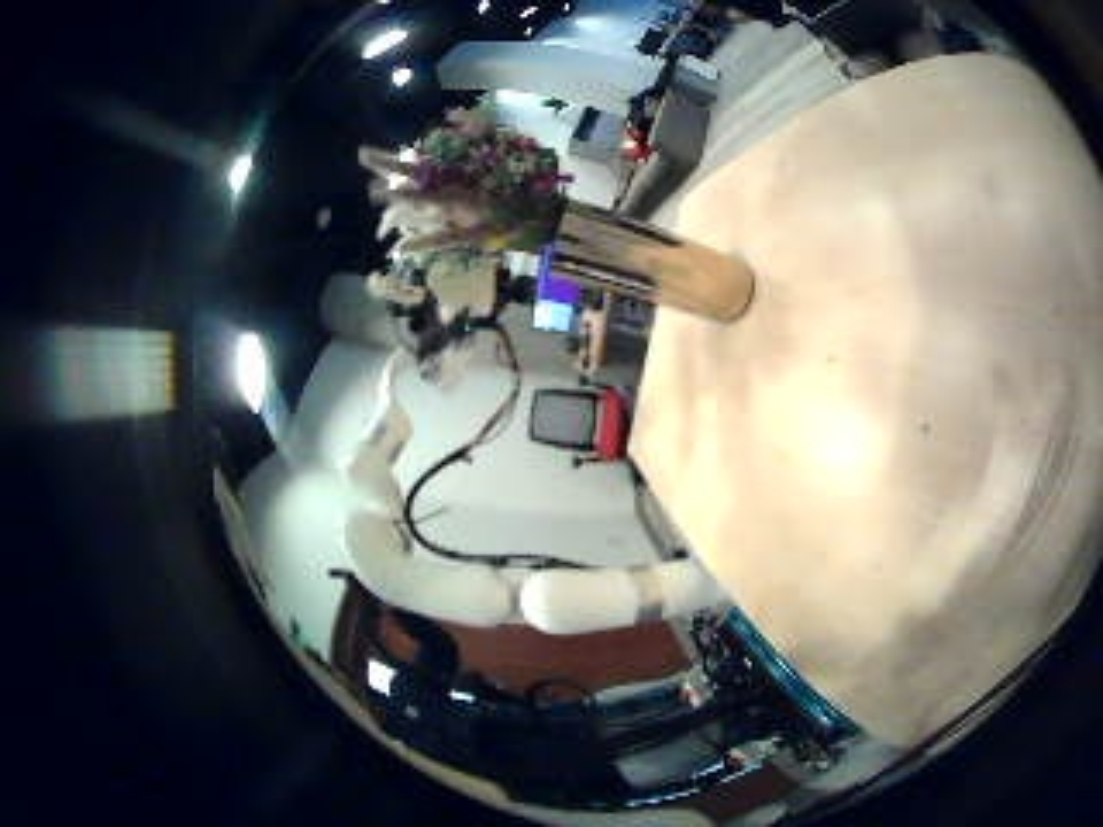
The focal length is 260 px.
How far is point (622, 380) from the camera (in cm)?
253.4
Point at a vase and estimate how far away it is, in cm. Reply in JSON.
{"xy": [608, 249], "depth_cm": 28.1}
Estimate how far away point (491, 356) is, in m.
2.06
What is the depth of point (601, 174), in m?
3.35
